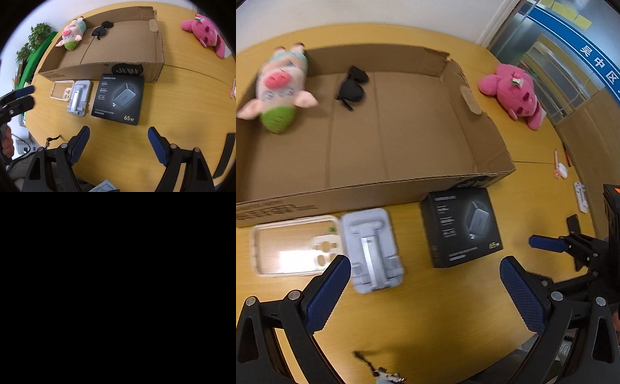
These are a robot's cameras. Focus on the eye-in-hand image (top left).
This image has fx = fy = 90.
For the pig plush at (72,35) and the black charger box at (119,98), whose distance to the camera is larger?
Comparing the black charger box at (119,98) and the pig plush at (72,35), the more distant object is the pig plush.
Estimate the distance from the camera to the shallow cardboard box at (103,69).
From the viewpoint of this photo, the shallow cardboard box at (103,69) is 0.181 m away.
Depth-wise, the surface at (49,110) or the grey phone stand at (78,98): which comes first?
Of the grey phone stand at (78,98) and the surface at (49,110), the one nearer the lens is the grey phone stand at (78,98).
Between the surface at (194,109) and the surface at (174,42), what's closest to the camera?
Of the surface at (194,109) and the surface at (174,42), the shallower in depth is the surface at (194,109).
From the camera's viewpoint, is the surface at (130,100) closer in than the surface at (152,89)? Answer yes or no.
Yes
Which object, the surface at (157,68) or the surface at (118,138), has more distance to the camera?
Of the surface at (157,68) and the surface at (118,138), the more remote from the camera is the surface at (118,138).
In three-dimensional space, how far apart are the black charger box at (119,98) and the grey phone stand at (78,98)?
The distance of the black charger box at (119,98) from the grey phone stand at (78,98) is about 0.130 m.
